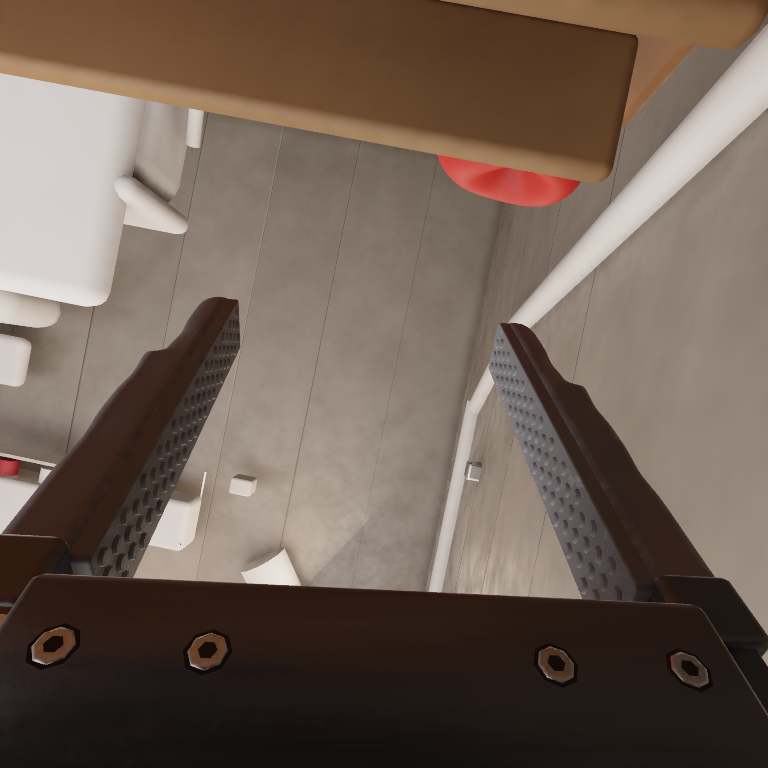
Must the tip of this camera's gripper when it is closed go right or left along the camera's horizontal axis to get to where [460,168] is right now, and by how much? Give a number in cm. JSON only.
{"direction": "right", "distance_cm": 2.8}

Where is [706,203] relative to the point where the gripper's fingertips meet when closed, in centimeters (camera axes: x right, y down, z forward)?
(30.9, -15.4, 32.5)

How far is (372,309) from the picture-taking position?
6.566ft

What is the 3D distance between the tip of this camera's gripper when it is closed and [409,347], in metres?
1.838

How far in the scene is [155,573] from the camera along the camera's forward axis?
6.694 feet

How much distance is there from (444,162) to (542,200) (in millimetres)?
35

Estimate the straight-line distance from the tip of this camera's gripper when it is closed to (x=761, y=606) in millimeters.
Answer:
329

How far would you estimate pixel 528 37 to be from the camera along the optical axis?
0.122 m

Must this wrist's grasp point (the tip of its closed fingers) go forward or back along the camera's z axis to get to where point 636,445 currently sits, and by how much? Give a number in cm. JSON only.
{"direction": "forward", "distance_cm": 36.7}

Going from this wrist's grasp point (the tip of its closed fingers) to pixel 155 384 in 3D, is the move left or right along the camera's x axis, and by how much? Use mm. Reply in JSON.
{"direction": "left", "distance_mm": 44}

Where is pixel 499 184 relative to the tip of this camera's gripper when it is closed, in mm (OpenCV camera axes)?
(43, -50, 5)

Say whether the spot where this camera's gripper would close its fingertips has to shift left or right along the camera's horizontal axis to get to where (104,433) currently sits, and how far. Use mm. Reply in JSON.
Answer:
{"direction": "left", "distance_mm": 47}

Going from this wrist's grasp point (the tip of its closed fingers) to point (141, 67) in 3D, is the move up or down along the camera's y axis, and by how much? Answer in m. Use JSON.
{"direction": "up", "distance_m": 0.060}

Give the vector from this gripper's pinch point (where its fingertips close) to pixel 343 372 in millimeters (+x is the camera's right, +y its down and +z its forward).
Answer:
(-151, -28, 1840)

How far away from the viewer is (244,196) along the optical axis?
6.604 feet

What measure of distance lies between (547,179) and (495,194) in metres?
0.022

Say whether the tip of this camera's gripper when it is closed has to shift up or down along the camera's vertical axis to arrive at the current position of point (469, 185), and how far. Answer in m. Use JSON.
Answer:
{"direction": "up", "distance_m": 0.048}

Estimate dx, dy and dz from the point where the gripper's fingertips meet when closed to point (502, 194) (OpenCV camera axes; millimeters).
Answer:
(45, -48, 8)

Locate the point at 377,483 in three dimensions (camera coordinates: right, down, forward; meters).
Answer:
(-0.025, 0.383, 2.008)

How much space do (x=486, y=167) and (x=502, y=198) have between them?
0.024 meters
